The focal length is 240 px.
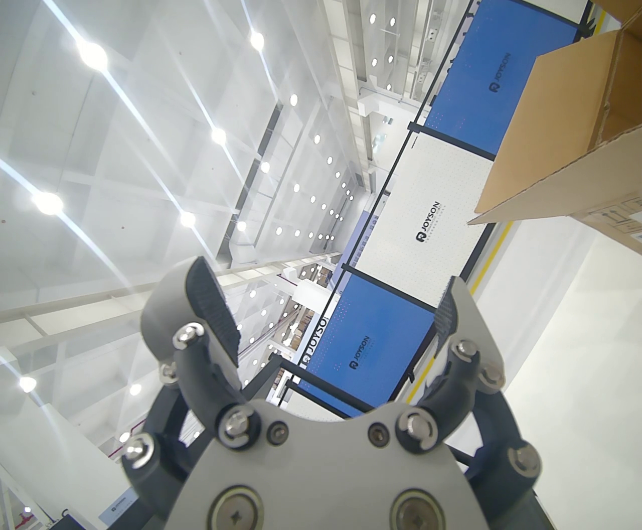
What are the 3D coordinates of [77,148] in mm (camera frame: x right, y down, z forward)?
(-5600, -2601, 4915)

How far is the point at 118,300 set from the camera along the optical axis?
7.401 metres

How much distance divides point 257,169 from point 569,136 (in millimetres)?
11435

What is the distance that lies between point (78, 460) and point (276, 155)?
37.347 ft

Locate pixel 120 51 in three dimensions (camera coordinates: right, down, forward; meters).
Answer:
(-4.422, -4.522, 4.558)

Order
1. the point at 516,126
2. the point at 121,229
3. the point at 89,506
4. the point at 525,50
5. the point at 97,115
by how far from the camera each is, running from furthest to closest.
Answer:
the point at 121,229
the point at 97,115
the point at 89,506
the point at 525,50
the point at 516,126

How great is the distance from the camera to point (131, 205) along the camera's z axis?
6.660m

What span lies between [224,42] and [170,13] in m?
1.686

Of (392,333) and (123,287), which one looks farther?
(123,287)

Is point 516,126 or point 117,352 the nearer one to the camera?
point 516,126

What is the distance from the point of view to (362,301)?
2384 mm

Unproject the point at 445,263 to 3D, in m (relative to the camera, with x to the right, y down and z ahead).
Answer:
(1.096, -0.013, 2.232)

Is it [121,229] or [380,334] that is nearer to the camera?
[380,334]

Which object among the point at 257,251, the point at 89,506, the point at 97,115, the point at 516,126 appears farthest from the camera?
the point at 257,251

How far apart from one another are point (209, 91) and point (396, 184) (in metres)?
7.554

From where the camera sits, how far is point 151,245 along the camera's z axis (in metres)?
7.875

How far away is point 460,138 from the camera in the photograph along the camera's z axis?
82.59 inches

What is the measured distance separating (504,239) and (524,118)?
80.07 inches

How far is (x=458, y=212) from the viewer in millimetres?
2170

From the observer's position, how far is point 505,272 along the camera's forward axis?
69.75 inches

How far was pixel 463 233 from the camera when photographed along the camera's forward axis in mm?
2181

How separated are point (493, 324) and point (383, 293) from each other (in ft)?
3.076

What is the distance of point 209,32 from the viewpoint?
5.837 meters
